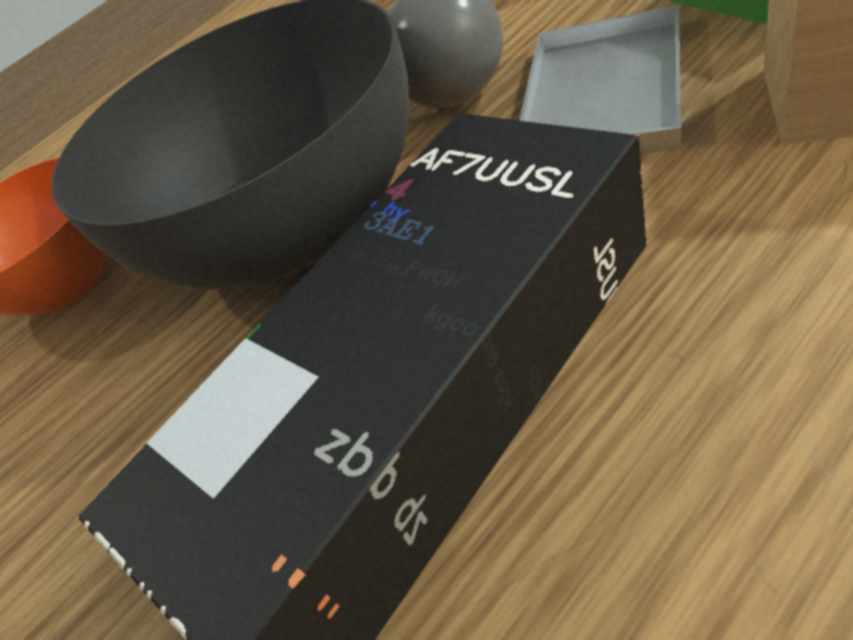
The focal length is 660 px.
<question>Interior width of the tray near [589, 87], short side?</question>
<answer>5.9 cm.</answer>
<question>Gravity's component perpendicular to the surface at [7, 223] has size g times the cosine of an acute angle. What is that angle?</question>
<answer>64°.</answer>
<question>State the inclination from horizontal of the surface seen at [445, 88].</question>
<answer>74°.</answer>
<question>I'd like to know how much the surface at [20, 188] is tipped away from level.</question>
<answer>77°.</answer>
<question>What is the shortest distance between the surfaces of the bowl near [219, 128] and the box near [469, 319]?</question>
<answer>1.4 cm.</answer>
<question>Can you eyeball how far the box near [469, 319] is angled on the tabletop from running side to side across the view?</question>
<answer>53°.</answer>
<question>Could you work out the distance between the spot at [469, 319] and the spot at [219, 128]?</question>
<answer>21.5 cm.</answer>
